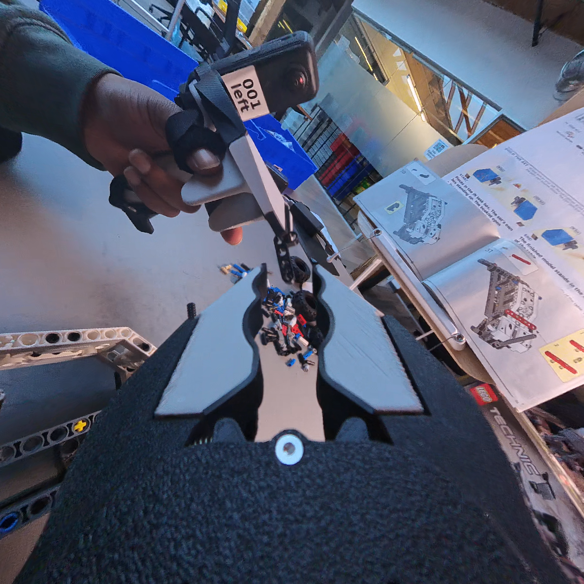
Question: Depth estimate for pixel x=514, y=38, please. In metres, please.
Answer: 3.046 m

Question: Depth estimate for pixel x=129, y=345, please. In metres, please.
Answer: 0.148 m

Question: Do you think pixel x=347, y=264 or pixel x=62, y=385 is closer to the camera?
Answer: pixel x=62, y=385

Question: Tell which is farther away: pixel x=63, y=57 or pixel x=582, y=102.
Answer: pixel x=582, y=102

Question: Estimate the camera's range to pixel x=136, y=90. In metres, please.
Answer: 0.175 m

